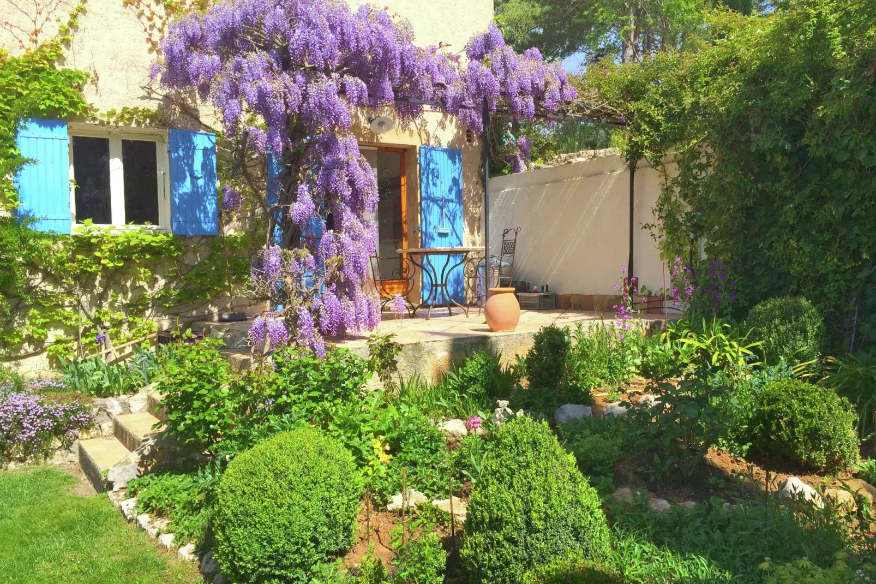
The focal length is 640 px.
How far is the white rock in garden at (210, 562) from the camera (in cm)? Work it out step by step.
Edges: (210, 549), (210, 574)
Physical size ≈ 11.8 cm
Size in the image = 574 − 549 = 25 px
Distance = focal length × physical size / size in the image = 640 × 11.8 / 25 = 302.1 cm
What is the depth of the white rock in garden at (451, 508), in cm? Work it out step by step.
Edges: (431, 501), (465, 518)
Physical size ≈ 18.6 cm
Size in the image = √((465 − 431)² + (518 − 501)²) = 38 px
Distance = focal length × physical size / size in the image = 640 × 18.6 / 38 = 313.3 cm
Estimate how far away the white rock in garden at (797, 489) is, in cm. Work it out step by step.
Edges: (778, 491), (823, 502)
Physical size ≈ 22.6 cm
Size in the image = √((823 − 778)² + (502 − 491)²) = 46 px
Distance = focal length × physical size / size in the image = 640 × 22.6 / 46 = 314.4 cm
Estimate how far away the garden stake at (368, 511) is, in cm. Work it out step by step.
Edges: (367, 483), (368, 546)
Physical size ≈ 30.5 cm
Size in the image = √((368 − 367)² + (546 − 483)²) = 63 px
Distance = focal length × physical size / size in the image = 640 × 30.5 / 63 = 309.8 cm
